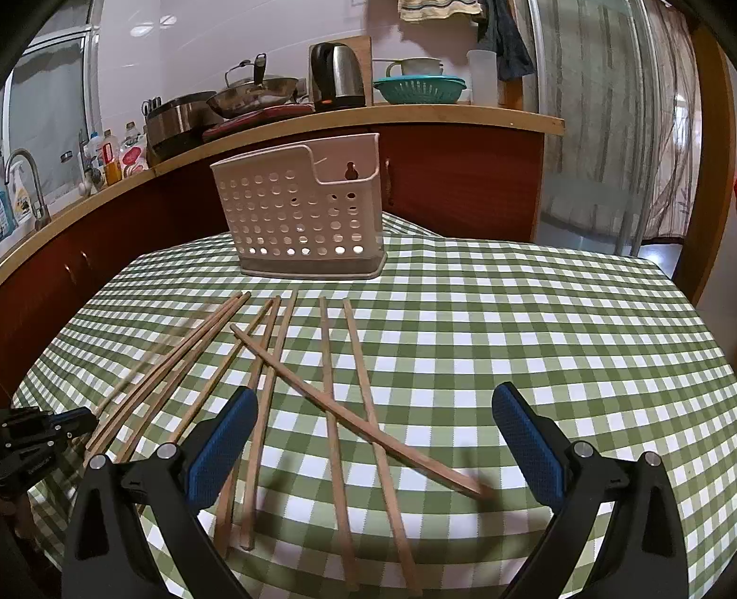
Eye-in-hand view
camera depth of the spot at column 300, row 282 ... 315 mm.
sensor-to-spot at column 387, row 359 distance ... 213 mm.
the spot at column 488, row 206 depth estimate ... 576 mm.
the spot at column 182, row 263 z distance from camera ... 416 mm.
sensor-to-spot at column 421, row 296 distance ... 274 mm.
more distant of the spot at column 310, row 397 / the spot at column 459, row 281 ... The spot at column 459, row 281.
